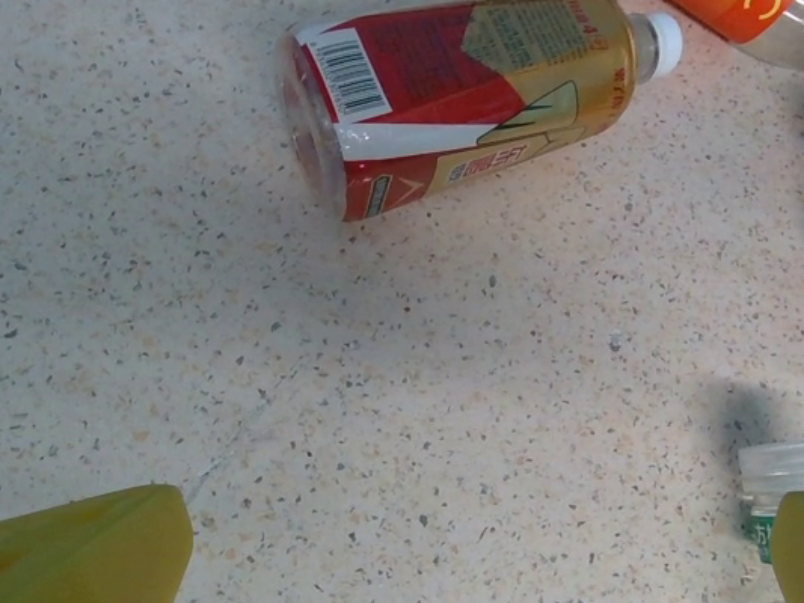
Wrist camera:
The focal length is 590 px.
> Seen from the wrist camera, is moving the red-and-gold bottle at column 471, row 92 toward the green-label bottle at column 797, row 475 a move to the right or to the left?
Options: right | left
right
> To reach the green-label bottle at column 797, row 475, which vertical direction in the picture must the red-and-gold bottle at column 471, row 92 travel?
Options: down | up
down
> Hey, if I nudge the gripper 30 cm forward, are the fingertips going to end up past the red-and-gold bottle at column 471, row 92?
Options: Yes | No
Yes
